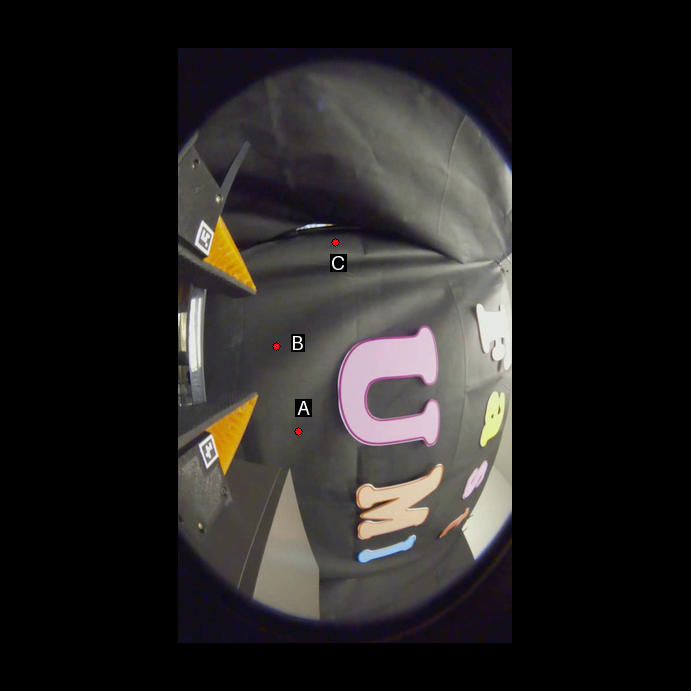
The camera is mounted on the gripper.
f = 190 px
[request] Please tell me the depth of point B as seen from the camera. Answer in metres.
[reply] roughly 0.280 m
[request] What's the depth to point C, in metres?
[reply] roughly 0.305 m
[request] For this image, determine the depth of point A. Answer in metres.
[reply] roughly 0.262 m
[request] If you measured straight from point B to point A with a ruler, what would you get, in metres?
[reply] roughly 0.138 m
